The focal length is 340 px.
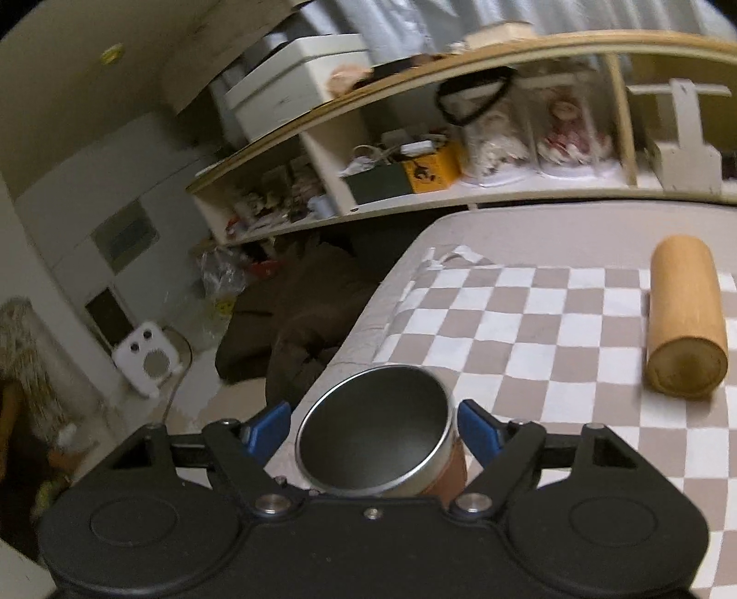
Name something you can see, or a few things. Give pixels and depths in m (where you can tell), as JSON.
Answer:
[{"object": "cluttered shelf", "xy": [414, 183], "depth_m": 0.759}, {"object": "wooden cylinder", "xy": [685, 322]}]

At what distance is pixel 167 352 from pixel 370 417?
3.977 feet

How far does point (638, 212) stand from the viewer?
0.411 meters

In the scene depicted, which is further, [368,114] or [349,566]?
[368,114]

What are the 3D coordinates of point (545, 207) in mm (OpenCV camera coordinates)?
(297, -198, 532)

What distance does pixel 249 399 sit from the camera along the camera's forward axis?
0.836 m

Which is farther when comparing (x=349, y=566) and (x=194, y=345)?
(x=194, y=345)

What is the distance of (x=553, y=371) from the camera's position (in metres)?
0.252

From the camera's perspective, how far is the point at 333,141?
2.631 ft

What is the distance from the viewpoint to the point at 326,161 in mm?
791

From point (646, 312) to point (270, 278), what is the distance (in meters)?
0.982

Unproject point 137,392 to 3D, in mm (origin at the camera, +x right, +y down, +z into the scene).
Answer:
(-972, 298, 1122)

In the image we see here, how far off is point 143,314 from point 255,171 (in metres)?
1.158

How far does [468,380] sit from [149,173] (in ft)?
7.293

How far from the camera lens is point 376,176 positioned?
0.790 m

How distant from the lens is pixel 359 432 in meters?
0.165

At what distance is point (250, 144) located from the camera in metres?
0.817

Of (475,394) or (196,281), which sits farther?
(196,281)
